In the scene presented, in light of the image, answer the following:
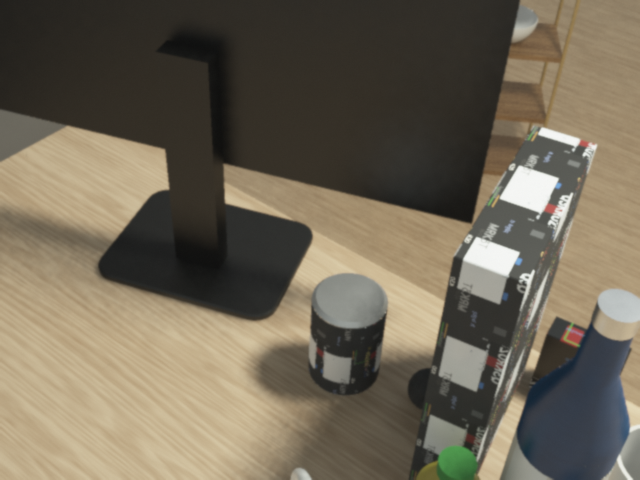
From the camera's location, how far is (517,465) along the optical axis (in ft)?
2.118

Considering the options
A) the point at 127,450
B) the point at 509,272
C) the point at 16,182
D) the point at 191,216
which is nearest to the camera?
the point at 509,272

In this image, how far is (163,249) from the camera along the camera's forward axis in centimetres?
99.0

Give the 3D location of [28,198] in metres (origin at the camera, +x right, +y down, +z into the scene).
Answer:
(-0.371, -0.053, 1.065)

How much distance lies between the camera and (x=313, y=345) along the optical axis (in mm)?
828

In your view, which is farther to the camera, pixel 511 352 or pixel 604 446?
pixel 511 352

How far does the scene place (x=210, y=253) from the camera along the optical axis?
37.64 inches

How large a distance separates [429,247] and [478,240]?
68.65 inches

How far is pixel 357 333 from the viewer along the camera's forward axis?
30.94 inches

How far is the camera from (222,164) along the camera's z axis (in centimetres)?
89.4

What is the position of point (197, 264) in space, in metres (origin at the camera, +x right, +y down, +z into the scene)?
(-0.142, 0.028, 0.973)

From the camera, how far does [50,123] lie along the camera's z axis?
1.159 meters

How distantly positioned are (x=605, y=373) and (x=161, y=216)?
621 mm

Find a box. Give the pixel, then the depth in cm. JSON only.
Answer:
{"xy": [500, 296], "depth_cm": 58.4}

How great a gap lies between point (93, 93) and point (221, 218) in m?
0.191

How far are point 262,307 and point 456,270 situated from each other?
37.7cm

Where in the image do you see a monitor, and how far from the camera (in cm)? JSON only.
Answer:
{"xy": [265, 111], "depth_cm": 83.6}

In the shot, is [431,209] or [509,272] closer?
[509,272]

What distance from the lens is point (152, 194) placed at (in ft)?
3.495
